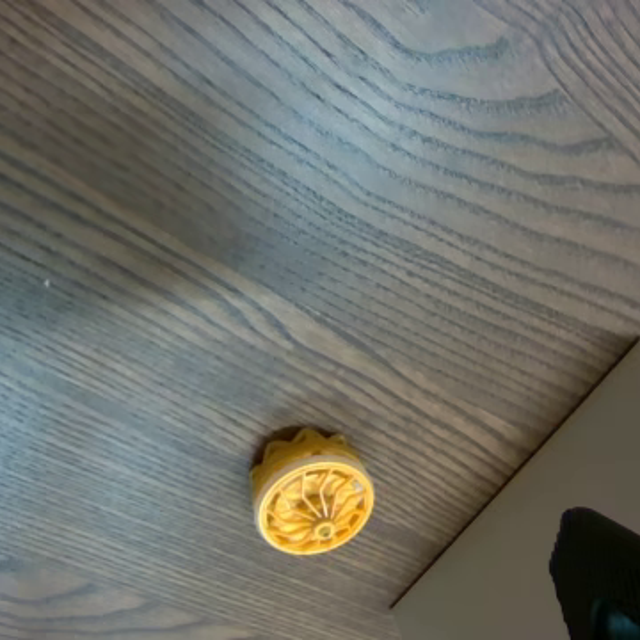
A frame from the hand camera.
Question: lateral delta fingertips to the yellow wheel
Answer: 1.7 cm right

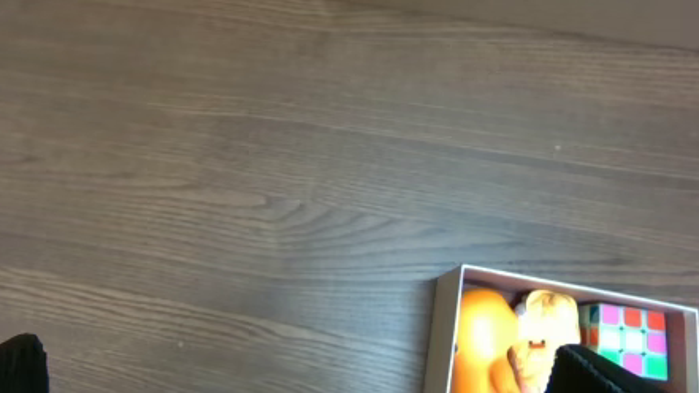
Question: lateral delta fingertips to the container at (x=441, y=366)
Answer: 11.7 cm right

